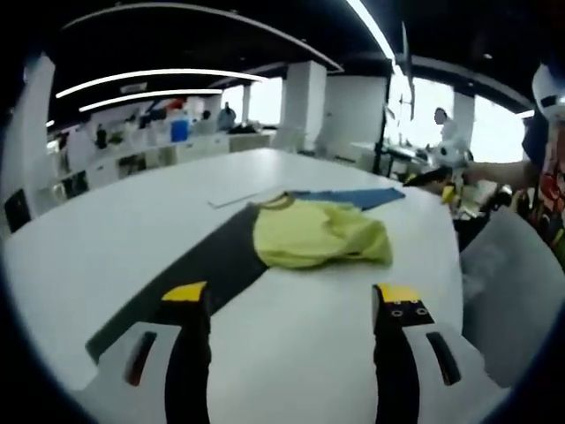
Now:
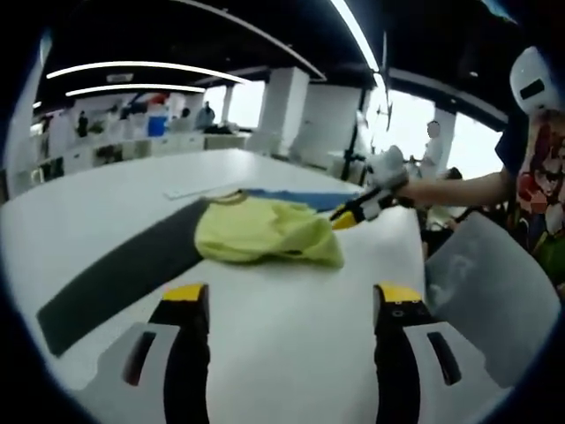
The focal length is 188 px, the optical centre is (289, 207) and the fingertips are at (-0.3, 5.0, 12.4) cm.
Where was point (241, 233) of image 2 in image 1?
[300, 239]
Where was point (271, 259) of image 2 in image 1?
[334, 262]
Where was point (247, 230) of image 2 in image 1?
[305, 235]
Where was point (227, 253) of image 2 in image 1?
[291, 259]
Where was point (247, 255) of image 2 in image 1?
[312, 260]
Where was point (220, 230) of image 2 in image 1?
[278, 237]
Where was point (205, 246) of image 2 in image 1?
[267, 254]
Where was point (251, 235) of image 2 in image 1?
[310, 240]
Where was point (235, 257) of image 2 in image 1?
[300, 263]
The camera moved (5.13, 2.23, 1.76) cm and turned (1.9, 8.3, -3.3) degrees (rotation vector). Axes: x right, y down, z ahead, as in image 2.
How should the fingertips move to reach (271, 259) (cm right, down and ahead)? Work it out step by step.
In image 1: (334, 262)
Lens distortion: small
Corrected for the turn = (334, 262) rotated by (-1.9, -8.3, 3.3) degrees = (303, 269)
Disparity in x = 303 - 271 = 32 px
Pixels from centre = 303 - 289 = 14 px
Depth = (focal length * move right - pixels from centre * move ahead) / disparity = (188 * 5.13 - 14 * 1.76) / 32 = (964.44 - 24.64) / 32 = 939.8 / 32 = 29.4 cm
Right of the camera: about -2.8 cm
Down from the camera: about 8.3 cm
From the fingertips = (right, down, depth) - fingertips = (-2.8, 8.3, 29.4) - (-0.3, 5.0, 12.4) = (-2.5, 3.3, 17.0) cm
Between the fingers? no
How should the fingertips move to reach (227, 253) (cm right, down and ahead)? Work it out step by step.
In image 1: (291, 259)
Lens distortion: too large to triangulate
Depth by eye: about 26.0 cm
Right of the camera: about -9.1 cm
Down from the camera: about 6.7 cm
From the fingertips = (right, down, depth) - fingertips = (-9.1, 6.7, 26.0) - (-0.3, 5.0, 12.4) = (-8.8, 1.7, 13.6) cm
Between the fingers? no
